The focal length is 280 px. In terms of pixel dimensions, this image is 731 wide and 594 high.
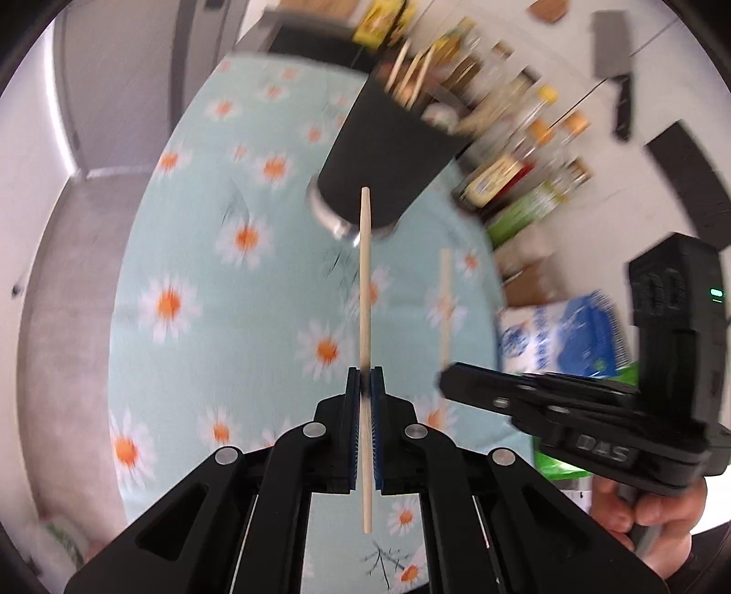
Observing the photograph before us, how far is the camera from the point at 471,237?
401 millimetres

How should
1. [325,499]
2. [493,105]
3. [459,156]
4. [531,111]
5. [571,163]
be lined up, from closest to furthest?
[325,499], [571,163], [531,111], [493,105], [459,156]

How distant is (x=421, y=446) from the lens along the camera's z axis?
6.7cm

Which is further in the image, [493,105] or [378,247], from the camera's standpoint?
[493,105]

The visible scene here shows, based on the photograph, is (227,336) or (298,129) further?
(298,129)

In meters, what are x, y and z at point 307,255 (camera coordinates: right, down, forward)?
(-0.060, -0.051, 0.275)

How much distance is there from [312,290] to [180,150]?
250 millimetres

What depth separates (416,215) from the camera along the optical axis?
0.366m

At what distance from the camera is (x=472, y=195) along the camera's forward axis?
1.269ft

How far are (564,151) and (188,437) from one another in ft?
1.795

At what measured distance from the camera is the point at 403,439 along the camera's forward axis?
7.1 cm

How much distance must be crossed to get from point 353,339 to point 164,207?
241 millimetres

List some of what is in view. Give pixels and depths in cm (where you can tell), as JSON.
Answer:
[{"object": "pale wooden chopstick", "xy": [366, 283]}, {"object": "black utensil cup", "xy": [389, 151], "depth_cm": 20.7}, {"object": "cleaver", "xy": [615, 60]}]

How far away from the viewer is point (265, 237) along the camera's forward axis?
26.2 cm

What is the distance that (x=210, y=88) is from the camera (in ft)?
0.994

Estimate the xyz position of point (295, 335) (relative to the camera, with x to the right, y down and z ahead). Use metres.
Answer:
(-0.063, 0.026, 0.241)

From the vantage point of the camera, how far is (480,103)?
385 millimetres

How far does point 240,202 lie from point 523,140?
36.6 cm
